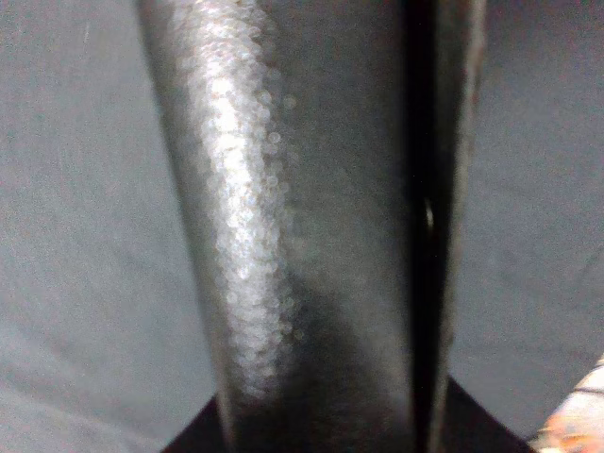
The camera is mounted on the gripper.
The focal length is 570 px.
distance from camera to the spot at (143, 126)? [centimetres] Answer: 24.4 centimetres
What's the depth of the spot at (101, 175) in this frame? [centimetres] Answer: 25.2 centimetres
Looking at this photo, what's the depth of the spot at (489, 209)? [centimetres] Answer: 26.9 centimetres
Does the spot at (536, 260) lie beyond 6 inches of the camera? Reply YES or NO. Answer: YES
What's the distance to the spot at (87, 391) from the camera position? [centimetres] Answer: 29.8 centimetres
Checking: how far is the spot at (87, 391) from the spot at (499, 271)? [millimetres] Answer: 217 millimetres
